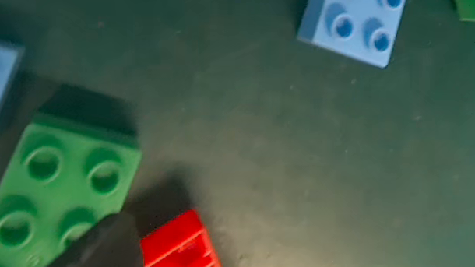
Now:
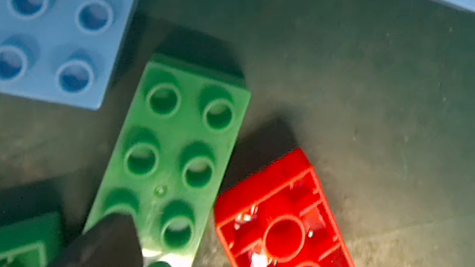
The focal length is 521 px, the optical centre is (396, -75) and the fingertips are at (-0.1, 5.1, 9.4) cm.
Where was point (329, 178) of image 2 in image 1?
[223, 238]
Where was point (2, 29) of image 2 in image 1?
out of view
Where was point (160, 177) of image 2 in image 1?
[35, 248]
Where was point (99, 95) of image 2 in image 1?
out of view
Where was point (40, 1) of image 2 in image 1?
out of view
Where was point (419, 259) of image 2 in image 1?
out of view
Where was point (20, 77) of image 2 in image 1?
out of view
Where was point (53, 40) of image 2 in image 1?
out of view
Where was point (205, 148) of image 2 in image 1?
[88, 214]
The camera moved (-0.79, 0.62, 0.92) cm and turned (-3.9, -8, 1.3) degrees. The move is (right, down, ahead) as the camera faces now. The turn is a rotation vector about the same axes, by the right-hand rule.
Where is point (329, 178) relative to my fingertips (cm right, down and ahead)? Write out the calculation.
Same point in image 1: (223, 238)
Lens distortion: small
With the camera's turn undone = (223, 238) rotated by (3.9, 8, -1.3) degrees = (312, 185)
Disparity in x = 312 - 329 = -17 px
Pixels from centre = 312 - 396 = -84 px
Depth = (focal length * move right - pixels from centre * move ahead) / disparity = (521 * (-0.79) - (-84) * 0.92) / (-17) = (-411.59 - (-77.28)) / (-17) = -334.31 / (-17) = 19.7 cm
Right of the camera ~ -2.5 cm
Down from the camera ~ 8.9 cm
From the fingertips = (right, down, depth) - fingertips = (-2.5, 8.9, 19.7) - (-0.1, 5.1, 9.4) = (-2.4, 3.8, 10.3) cm
Between the fingers? no
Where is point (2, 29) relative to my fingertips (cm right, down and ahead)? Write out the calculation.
Same point in image 1: out of view, so can't triangulate
Depth ~ 14.0 cm
Right of the camera ~ -10.6 cm
Down from the camera ~ 2.6 cm
From the fingertips = (right, down, depth) - fingertips = (-10.6, 2.6, 14.0) - (-0.1, 5.1, 9.4) = (-10.5, -2.5, 4.6) cm
Between the fingers? no
